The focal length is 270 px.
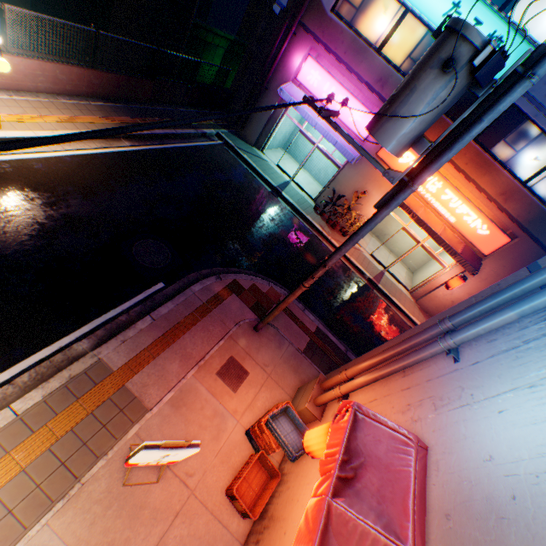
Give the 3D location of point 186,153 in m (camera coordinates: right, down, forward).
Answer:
(-3.82, -5.29, 12.05)

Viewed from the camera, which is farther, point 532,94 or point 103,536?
point 532,94

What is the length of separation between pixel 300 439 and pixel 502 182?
12909 millimetres

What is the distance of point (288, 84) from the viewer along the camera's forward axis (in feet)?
44.5

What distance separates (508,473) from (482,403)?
2.97 feet

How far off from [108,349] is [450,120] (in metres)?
14.6

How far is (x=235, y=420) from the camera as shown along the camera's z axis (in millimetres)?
6184

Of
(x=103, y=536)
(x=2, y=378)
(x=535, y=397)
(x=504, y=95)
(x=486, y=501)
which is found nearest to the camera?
(x=486, y=501)

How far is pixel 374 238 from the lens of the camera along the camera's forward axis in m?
17.9

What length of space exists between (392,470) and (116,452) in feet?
14.7

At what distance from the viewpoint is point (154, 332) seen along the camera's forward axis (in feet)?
20.9

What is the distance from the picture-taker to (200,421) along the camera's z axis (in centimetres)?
578

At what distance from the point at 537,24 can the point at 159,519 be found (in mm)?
17898

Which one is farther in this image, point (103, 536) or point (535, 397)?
point (103, 536)

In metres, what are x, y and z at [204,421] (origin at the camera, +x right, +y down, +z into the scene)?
(-1.46, 3.15, 5.82)

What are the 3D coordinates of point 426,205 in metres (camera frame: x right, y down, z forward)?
(7.61, -3.35, 13.49)

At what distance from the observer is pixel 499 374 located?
3521 millimetres

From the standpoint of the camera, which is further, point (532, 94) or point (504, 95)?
point (532, 94)

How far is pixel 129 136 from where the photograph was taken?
33.9ft

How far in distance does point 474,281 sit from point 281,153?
1328 cm

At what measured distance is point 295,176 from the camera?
15.8 m

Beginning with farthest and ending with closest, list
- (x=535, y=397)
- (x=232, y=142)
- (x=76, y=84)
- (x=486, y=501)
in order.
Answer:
1. (x=232, y=142)
2. (x=76, y=84)
3. (x=535, y=397)
4. (x=486, y=501)

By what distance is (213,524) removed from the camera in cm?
489
